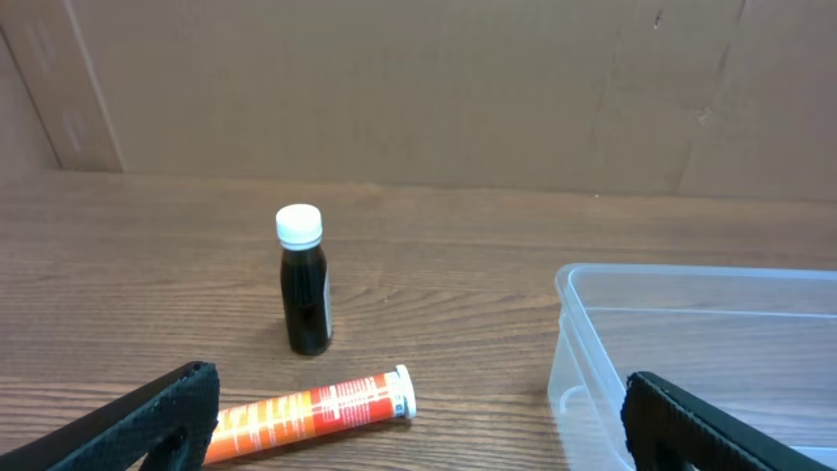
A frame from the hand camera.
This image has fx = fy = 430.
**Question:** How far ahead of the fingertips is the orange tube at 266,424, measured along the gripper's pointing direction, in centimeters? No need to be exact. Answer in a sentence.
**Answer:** It's 10 cm.

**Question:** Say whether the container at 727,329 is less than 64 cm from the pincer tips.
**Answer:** yes

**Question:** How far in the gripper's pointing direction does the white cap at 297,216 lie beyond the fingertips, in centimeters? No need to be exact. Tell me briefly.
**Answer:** 19 cm in the pointing direction.

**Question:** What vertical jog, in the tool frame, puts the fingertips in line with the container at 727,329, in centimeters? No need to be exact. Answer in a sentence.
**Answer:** The gripper's vertical error to the container at 727,329, expressed in its own frame, is 11 cm down.

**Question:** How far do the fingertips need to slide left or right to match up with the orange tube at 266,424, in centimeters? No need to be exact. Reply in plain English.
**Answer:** 9 cm left to line up with the orange tube at 266,424.

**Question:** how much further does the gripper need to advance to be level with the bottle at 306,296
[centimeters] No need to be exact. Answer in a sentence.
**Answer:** I'd say 18 cm.

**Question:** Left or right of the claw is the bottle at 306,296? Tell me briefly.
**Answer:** My answer: left.

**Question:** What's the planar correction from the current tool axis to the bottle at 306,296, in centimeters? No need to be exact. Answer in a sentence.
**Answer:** The alignment correction needed for the bottle at 306,296 in gripper coordinates is 8 cm left and 10 cm down.

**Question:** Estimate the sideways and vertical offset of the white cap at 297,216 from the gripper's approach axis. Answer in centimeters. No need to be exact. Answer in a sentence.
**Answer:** Aligning the claw with the white cap at 297,216 in the tool frame takes 8 cm left and 4 cm down.

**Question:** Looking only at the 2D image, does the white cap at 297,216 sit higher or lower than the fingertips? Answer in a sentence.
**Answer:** In the 2D image, the white cap at 297,216 appears higher than the fingertips.

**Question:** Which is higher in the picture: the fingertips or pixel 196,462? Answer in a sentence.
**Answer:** In the picture, the fingertips appear higher than pixel 196,462.

